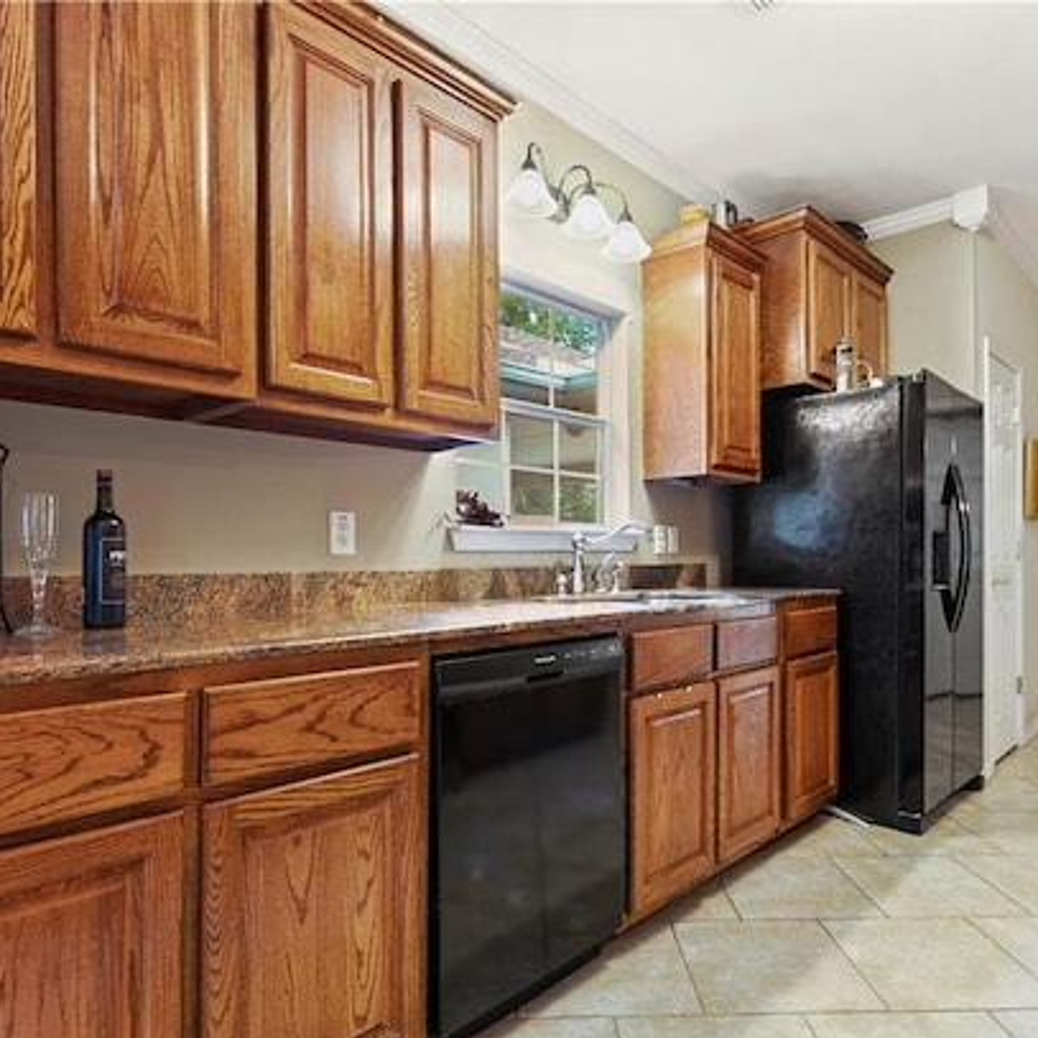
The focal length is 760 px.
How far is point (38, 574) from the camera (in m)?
1.451
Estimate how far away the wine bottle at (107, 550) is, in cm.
152.2
